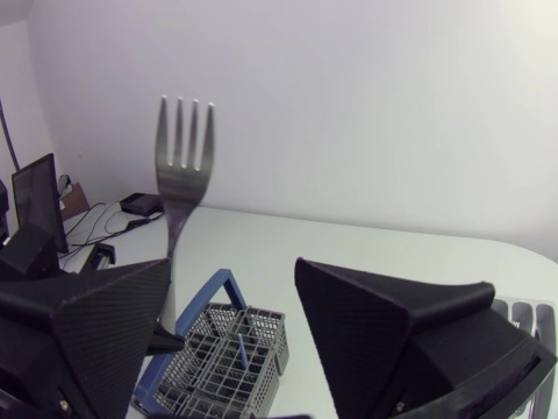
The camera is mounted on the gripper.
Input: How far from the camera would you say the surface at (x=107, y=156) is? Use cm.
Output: 131.3 centimeters, roughly.
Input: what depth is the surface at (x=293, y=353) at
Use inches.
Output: It's roughly 16.8 inches from the lens.
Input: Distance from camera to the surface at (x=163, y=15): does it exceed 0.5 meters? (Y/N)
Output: Y
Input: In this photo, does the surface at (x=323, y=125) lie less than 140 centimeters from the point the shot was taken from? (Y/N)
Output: Y
